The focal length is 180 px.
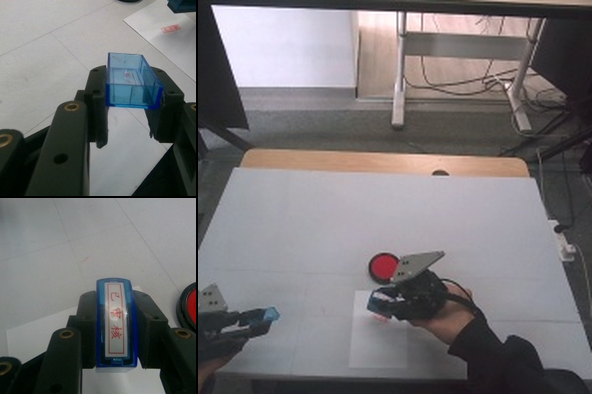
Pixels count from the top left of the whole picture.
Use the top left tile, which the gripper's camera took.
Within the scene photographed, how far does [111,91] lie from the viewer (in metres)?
0.090

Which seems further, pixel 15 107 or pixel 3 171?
pixel 15 107

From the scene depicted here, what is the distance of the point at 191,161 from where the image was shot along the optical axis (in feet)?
0.237

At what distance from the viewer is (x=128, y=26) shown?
0.837ft

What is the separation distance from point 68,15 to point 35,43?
6.5 cm

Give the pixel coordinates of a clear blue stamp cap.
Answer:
(130, 82)

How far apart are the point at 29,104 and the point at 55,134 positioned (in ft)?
0.435

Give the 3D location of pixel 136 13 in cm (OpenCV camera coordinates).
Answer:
(6.1, -13.1, 27.0)

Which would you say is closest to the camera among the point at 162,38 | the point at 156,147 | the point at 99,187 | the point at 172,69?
the point at 99,187

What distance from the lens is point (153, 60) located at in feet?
0.765

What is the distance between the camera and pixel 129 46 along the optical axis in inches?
9.38

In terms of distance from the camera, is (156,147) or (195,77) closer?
(156,147)

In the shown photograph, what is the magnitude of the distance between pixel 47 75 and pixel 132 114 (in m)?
0.104

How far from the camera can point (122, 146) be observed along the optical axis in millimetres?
177

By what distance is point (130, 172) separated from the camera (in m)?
0.167

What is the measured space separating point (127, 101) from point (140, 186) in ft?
0.365

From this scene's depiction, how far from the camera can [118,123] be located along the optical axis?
0.188m

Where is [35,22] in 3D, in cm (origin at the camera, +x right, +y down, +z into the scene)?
(-8.0, -9.7, 23.5)
